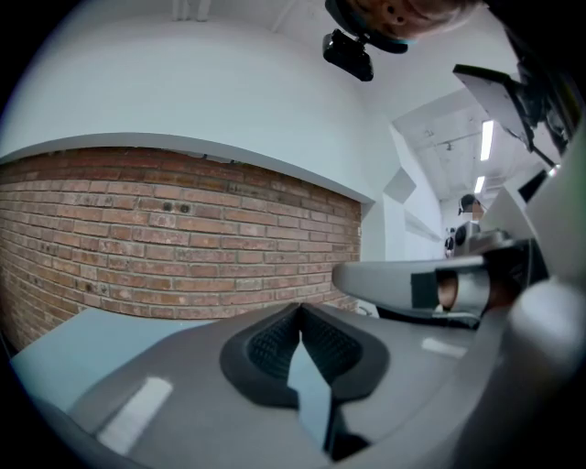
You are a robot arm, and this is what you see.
Question: What distance is the surface at (211, 141) from the camera at?
Answer: 14.9 inches

Question: Which one's further back, the surface at (276, 300) or the surface at (386, 272)?
Answer: the surface at (276, 300)

Question: Distance of the surface at (200, 281) from the lens?
Answer: 17.9 inches

Question: What's the camera's distance to the surface at (349, 274)?
Answer: 3.5 inches

Question: From the surface at (211, 141), how far is the surface at (386, 272)?
Answer: 22.6 inches

Question: Camera-to-surface at (201, 141) range?
Answer: 14.5 inches

Question: Less than 40 inches from the camera: is that where the surface at (326, 278) is?
Answer: yep

Question: Distance between the surface at (200, 281) and the surface at (349, 274) please
Answer: 22.1 inches

